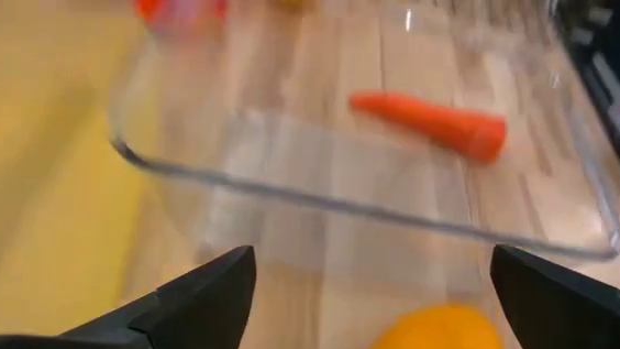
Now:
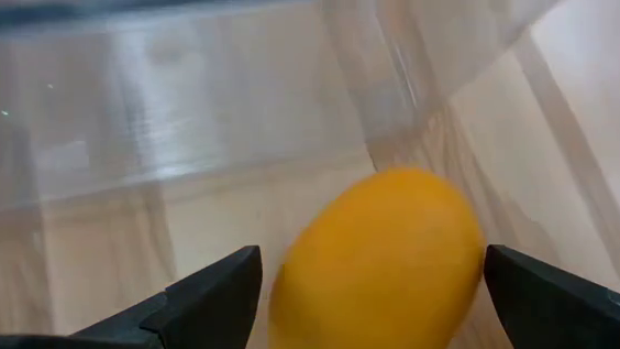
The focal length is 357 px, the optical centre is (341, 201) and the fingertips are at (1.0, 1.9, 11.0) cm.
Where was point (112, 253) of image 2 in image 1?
[286, 308]
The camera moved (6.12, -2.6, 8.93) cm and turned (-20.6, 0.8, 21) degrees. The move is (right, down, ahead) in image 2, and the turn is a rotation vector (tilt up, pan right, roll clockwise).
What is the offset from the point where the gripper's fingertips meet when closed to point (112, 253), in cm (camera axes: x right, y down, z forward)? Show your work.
In image 1: (286, 308)
Lens distortion: small
With the camera's turn undone = (286, 308) rotated by (20.6, -0.8, -21) degrees = (301, 192)
Disparity in x = 301 - 112 = 189 px
Pixels from centre = 301 - 341 = -40 px
Depth = (focal length · move right - pixels from centre · move ahead) / disparity = (357 · 6.12 - (-40) · 8.93) / 189 = (2184.84 - (-357.2)) / 189 = 2542.04 / 189 = 13.4 cm
Right of the camera = (x - centre x) · depth / focal length = (112 - 341) · 13.4 / 357 = -8.6 cm
Down from the camera = (y - centre y) · depth / focal length = (253 - 201) · 13.4 / 357 = 2.0 cm
From the fingertips = (right, down, depth) - fingertips = (-8.6, 2.0, 13.4) - (1.0, 1.9, 11.0) = (-9.6, 0.1, 2.4) cm
Between the fingers? no
